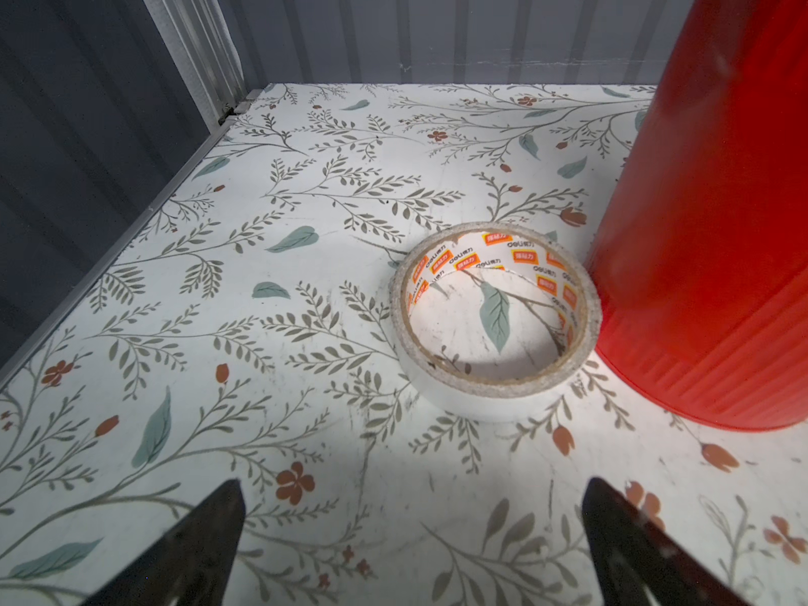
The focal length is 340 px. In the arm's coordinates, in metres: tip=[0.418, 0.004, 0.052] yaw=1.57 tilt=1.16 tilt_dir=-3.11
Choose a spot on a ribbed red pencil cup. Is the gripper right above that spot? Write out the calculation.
Ribbed red pencil cup: at (744, 256)
Going straight down, the gripper lands at: (417, 527)
Gap right in the image ≈ 0.094 m
Gap up in the image ≈ 0.046 m
Image right, in the arm's axes = (cos(yaw), sin(yaw)) = (cos(1.57), sin(1.57)) = (0.001, 1.000)
Image up, in the arm's axes = (-sin(yaw), cos(yaw)) = (-1.000, 0.001)
Move = gap right * image right + gap up * image up = 0.094 * (0.001, 1.000) + 0.046 * (-1.000, 0.001) = (-0.046, 0.094) m
Goal = tip + move = (0.418, 0.004) + (-0.046, 0.094) = (0.372, 0.098) m
Length of the move = sqrt((-0.046)^2 + 0.094^2) = 0.105 m
Lined up (within 0.02 m)? 0.105 >= 0.02, so no
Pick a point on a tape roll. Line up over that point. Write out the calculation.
Tape roll: at (494, 296)
Going straight down, the gripper lands at: (417, 527)
Gap right in the image ≈ 0.043 m
Gap up in the image ≈ 0.097 m
Image right, in the arm's axes = (cos(yaw), sin(yaw)) = (cos(1.57), sin(1.57)) = (0.001, 1.000)
Image up, in the arm's axes = (-sin(yaw), cos(yaw)) = (-1.000, 0.001)
Move = gap right * image right + gap up * image up = 0.043 * (0.001, 1.000) + 0.097 * (-1.000, 0.001) = (-0.097, 0.043) m
Goal = tip + move = (0.418, 0.004) + (-0.097, 0.043) = (0.321, 0.047) m
Length of the move = sqrt((-0.097)^2 + 0.043^2) = 0.106 m
Already lined up (within 0.02 m)? 0.106 >= 0.02, so no
